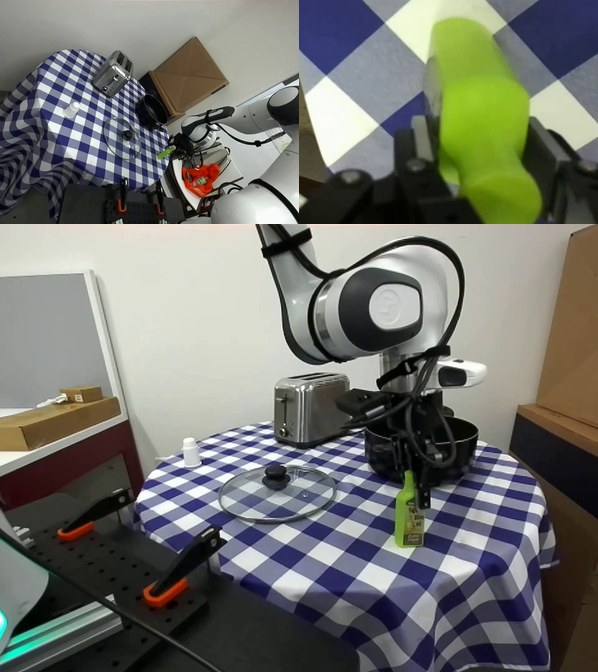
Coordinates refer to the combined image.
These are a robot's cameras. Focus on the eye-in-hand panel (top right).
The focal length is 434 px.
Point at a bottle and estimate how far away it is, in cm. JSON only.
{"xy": [484, 114], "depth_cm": 14.4}
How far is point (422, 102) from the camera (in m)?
0.237
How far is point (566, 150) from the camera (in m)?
0.141
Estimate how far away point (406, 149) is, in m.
0.144
